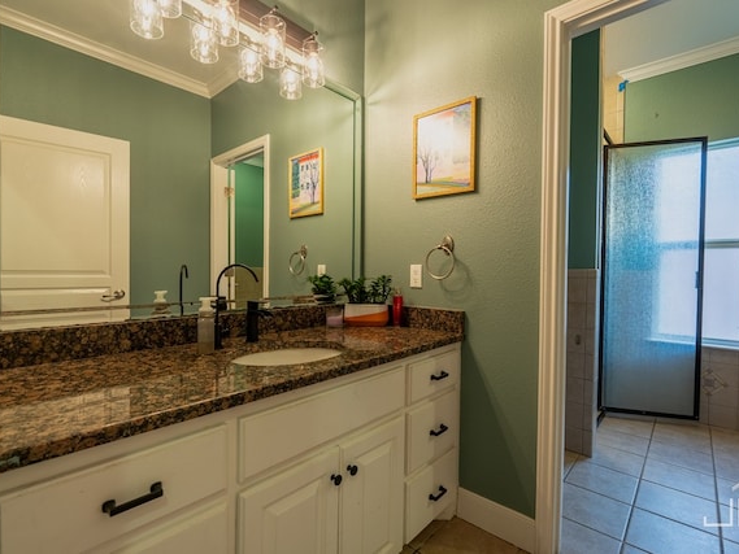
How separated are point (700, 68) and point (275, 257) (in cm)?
353

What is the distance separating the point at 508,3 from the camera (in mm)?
1494

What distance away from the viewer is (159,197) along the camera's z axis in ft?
4.32

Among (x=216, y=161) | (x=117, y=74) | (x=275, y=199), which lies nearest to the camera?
(x=117, y=74)

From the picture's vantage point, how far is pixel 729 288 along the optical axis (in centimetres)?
266

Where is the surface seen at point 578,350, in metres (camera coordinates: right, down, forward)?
(1.34, 0.47, 2.26)

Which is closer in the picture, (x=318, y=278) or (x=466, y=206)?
(x=466, y=206)

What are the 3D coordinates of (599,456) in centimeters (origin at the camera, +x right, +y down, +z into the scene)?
(143, 112, 219)

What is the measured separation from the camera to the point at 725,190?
8.74ft

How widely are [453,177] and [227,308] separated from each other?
115 centimetres

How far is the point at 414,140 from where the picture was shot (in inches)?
71.0

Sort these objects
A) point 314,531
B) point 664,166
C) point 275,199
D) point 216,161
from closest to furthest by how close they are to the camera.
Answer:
point 314,531 < point 216,161 < point 275,199 < point 664,166

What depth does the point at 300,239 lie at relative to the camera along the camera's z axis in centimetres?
190

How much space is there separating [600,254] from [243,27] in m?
2.65

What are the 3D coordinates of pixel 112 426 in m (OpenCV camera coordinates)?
(-0.45, 0.26, 0.64)

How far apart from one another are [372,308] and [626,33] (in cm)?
277

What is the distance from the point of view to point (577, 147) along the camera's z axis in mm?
2269

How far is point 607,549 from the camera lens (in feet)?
4.74

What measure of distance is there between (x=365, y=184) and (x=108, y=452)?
171 centimetres

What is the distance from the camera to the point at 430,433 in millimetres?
1454

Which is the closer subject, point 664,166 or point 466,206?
point 466,206

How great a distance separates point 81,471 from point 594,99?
283 centimetres

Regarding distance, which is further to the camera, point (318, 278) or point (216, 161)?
point (318, 278)
